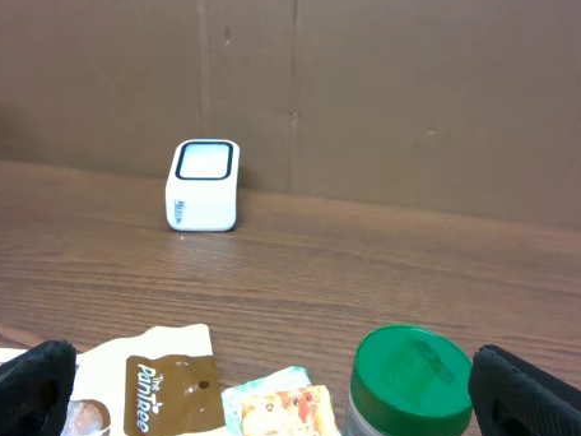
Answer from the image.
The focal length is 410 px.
How far sideways, vertically and forward or back is the packet located at [145, 394] from the tool tip? Reply in plain English. 87 millimetres to the left, 156 millimetres down and 129 millimetres forward in the gripper frame.
